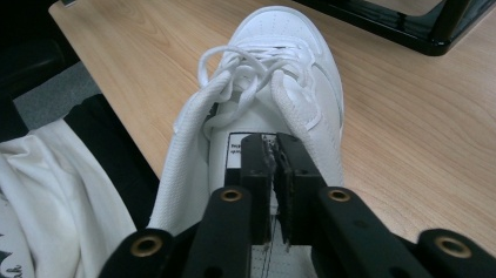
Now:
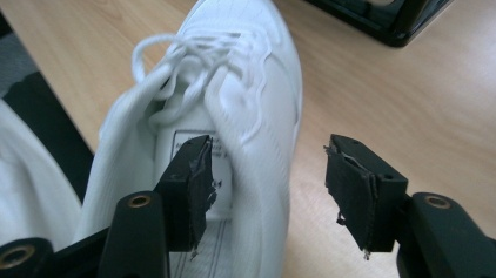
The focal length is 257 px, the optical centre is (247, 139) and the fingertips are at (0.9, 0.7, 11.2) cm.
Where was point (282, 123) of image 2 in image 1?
[332, 122]
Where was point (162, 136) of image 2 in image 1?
[216, 140]
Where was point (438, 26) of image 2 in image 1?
[480, 32]
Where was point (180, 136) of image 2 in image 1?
[234, 138]
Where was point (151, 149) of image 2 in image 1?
[205, 153]
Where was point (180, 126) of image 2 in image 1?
[234, 128]
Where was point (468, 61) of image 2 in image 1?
out of view
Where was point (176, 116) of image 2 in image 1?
[231, 119]
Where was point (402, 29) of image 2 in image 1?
[440, 39]
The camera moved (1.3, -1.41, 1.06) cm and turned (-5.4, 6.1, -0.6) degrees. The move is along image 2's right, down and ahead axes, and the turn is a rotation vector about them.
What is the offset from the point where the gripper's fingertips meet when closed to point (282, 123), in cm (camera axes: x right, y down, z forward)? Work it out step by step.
Match in image 1: (332, 122)
Lens distortion: small
Corrected for the turn = (332, 122) rotated by (5.4, -6.1, 0.6) degrees = (304, 99)
Disparity in y = 99 − 123 = -24 px
Pixels from centre = 99 − 139 = -40 px
Depth = (focal length × move down − pixels from centre × move ahead) ÷ disparity = (257 × (-1.41) − (-40) × 1.06) ÷ (-24) = (-362.37 − (-42.4)) ÷ (-24) = -319.97 ÷ (-24) = 13.3 cm
Right of the camera = (x − centre x) × depth ÷ focal length = (282 − 247) × 13.3 ÷ 257 = 1.8 cm
Down from the camera = (y − centre y) × depth ÷ focal length = (123 − 139) × 13.3 ÷ 257 = -0.8 cm
Offset = (right, down, depth) − fingertips = (1.8, -0.8, 13.3) − (0.9, 0.7, 11.2) = (0.9, -1.5, 2.1) cm
Between the fingers? no
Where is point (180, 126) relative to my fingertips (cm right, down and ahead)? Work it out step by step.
Match in image 1: (234, 128)
Lens distortion: small
Corrected for the turn = (234, 128) rotated by (5.4, -6.1, 0.6) degrees = (206, 103)
Disparity in x = 206 − 180 = 26 px
Pixels from centre = 206 − 247 = -41 px
Depth = (focal length × move right − pixels from centre × move ahead) ÷ disparity = (257 × 1.3 − (-41) × 1.06) ÷ 26 = (334.1 − (-43.46)) ÷ 26 = 377.56 ÷ 26 = 14.5 cm
Right of the camera = (x − centre x) × depth ÷ focal length = (180 − 247) × 14.5 ÷ 257 = -3.8 cm
Down from the camera = (y − centre y) × depth ÷ focal length = (126 − 139) × 14.5 ÷ 257 = -0.7 cm
Offset = (right, down, depth) − fingertips = (-3.8, -0.7, 14.5) − (0.9, 0.7, 11.2) = (-4.7, -1.4, 3.3) cm
Between the fingers? no
